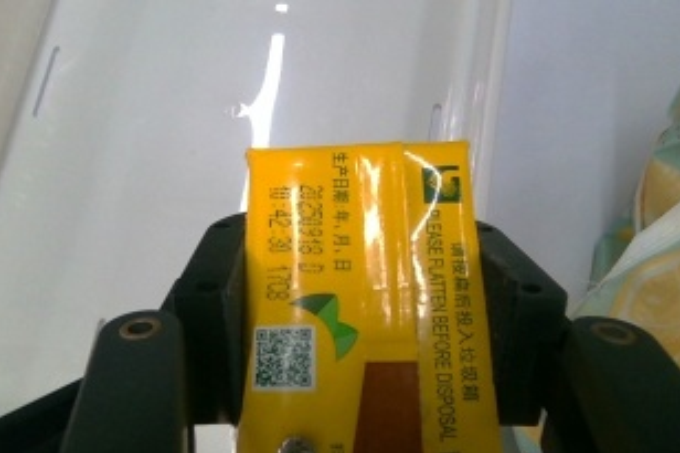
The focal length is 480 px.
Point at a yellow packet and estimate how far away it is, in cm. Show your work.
Pixel: (367, 445)
Edge pixels: (251, 337), (487, 335)
Apparent size = √((487 - 251)² + (337 - 335)²) = 236 px
Physical size ≈ 4.3 cm
Depth = focal length · physical size / apparent size = 480 · 4.3 / 236 = 8.7 cm
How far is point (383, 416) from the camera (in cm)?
8.2
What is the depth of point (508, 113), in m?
0.203
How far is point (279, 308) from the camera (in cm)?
8.9
